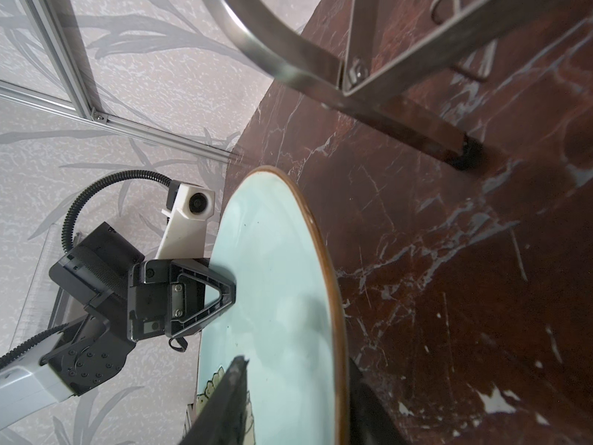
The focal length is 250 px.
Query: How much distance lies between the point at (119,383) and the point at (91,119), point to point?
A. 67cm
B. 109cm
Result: A. 67cm
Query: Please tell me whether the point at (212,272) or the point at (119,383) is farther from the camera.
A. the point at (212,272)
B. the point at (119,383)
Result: B. the point at (119,383)
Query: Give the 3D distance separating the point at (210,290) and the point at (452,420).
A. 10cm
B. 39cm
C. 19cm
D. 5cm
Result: C. 19cm
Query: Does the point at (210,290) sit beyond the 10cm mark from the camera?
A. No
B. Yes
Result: B. Yes
